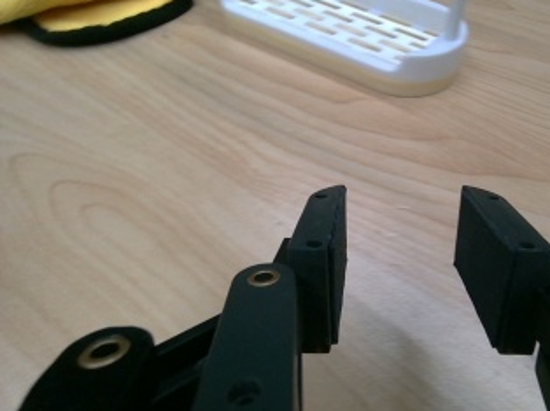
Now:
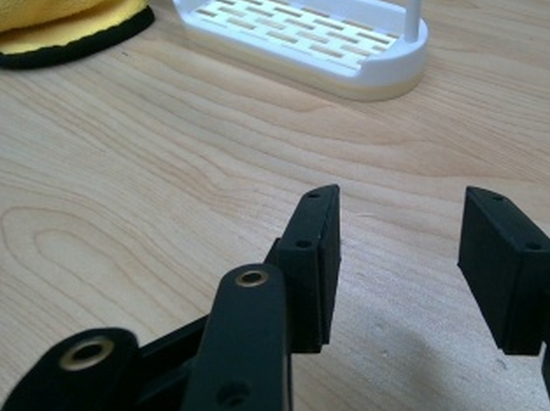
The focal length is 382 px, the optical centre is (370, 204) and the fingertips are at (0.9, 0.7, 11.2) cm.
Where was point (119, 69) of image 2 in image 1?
[160, 51]
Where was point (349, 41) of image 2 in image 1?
[387, 36]
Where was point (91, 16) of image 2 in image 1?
out of view
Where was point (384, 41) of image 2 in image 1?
[422, 38]
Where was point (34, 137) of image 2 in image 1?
[78, 113]
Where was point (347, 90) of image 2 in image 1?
[384, 84]
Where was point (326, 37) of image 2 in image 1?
[365, 31]
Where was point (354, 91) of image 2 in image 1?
[391, 86]
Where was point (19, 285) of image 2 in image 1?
[68, 255]
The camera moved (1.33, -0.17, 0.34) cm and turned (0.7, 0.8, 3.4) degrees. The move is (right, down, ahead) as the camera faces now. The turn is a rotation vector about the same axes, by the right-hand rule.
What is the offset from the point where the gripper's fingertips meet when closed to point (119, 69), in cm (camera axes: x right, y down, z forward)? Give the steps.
Match in image 1: (160, 51)
Lens distortion: small
With the camera's turn undone = (160, 51) rotated by (-0.7, -0.8, -3.4) degrees = (145, 68)
Parallax in x = 145 - 119 = 26 px
Pixels from centre = 145 - 370 = -225 px
Depth = (focal length × move right - pixels from centre × move ahead) / parallax = (382 × 1.33 - (-225) × 0.34) / 26 = (508.06 - (-76.5)) / 26 = 584.56 / 26 = 22.5 cm
Right of the camera ≈ -14.9 cm
Down from the camera ≈ -8.1 cm
Offset = (right, down, depth) - fingertips = (-14.9, -8.1, 22.5) - (0.9, 0.7, 11.2) = (-15.8, -8.8, 11.3) cm
Would closing now pinch that exact spot? no
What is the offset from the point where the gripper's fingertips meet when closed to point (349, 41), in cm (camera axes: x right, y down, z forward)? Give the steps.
Match in image 1: (387, 36)
Lens distortion: small
With the camera's turn undone = (387, 36) rotated by (-0.7, -0.8, -3.4) degrees = (372, 41)
Parallax in x = 372 - 349 = 23 px
Pixels from centre = 372 - 370 = 2 px
Depth = (focal length × move right - pixels from centre × move ahead) / parallax = (382 × 1.33 - 2 × 0.34) / 23 = (508.06 - 0.68) / 23 = 507.38 / 23 = 22.1 cm
Right of the camera = (x - centre x) × depth / focal length = (349 - 370) × 22.1 / 382 = -1.2 cm
Down from the camera = (y - centre y) × depth / focal length = (41 - 204) × 22.1 / 382 = -9.4 cm
Offset = (right, down, depth) - fingertips = (-1.2, -9.4, 22.1) - (0.9, 0.7, 11.2) = (-2.1, -10.1, 10.9) cm
Would closing now pinch that exact spot? no
